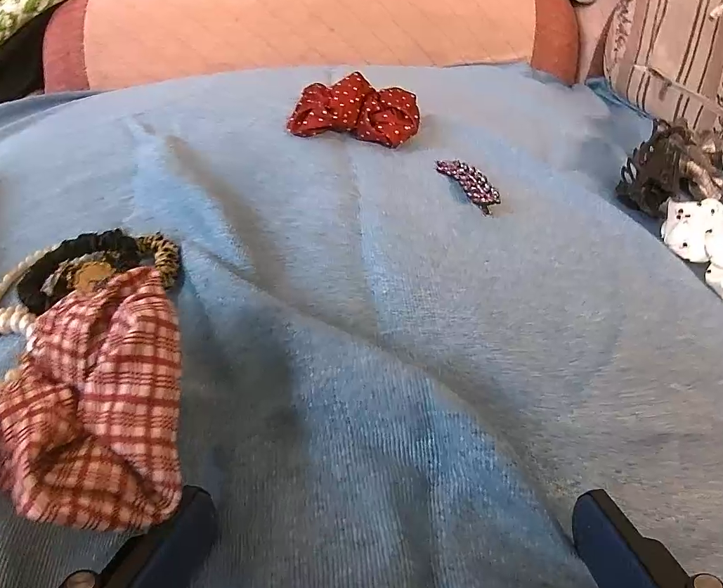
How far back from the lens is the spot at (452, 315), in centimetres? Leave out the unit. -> 16.9
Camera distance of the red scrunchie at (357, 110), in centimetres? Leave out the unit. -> 27.5
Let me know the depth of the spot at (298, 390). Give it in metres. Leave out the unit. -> 0.137
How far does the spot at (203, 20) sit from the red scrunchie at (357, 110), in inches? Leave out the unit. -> 14.4
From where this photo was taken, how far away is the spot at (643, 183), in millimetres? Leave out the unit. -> 259
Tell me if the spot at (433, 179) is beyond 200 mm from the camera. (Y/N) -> Y
